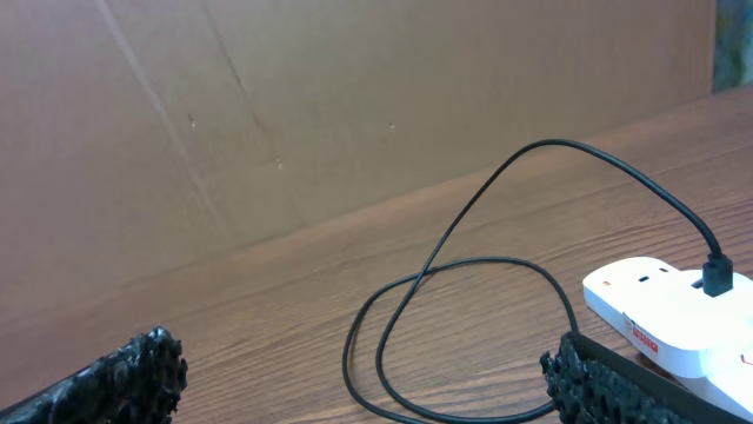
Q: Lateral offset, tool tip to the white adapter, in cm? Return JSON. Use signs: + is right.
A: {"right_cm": 17.6}
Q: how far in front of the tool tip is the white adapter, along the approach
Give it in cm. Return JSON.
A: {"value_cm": 9.4}
